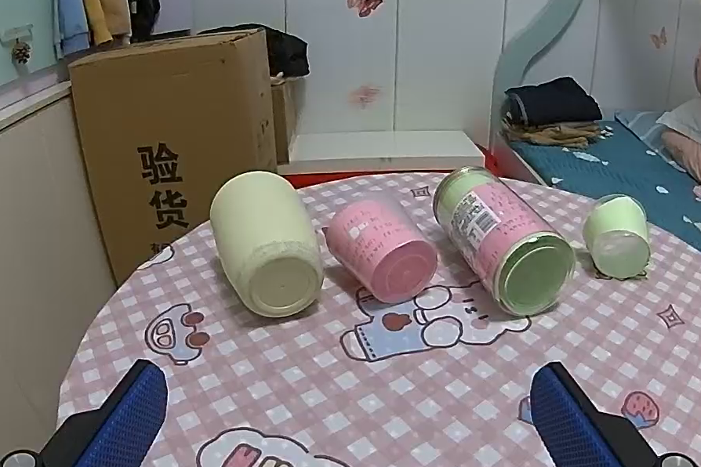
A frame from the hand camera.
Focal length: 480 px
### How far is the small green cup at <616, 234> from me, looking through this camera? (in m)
Roughly 0.348 m.

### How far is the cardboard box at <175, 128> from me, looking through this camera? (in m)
Roughly 1.016 m.

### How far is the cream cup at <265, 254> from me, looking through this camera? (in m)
Roughly 0.306 m.

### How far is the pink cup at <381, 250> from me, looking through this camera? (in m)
Roughly 0.329 m.

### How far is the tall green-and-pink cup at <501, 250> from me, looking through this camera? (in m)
Roughly 0.313 m.

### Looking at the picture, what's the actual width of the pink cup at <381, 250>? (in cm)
Roughly 5.6 cm.

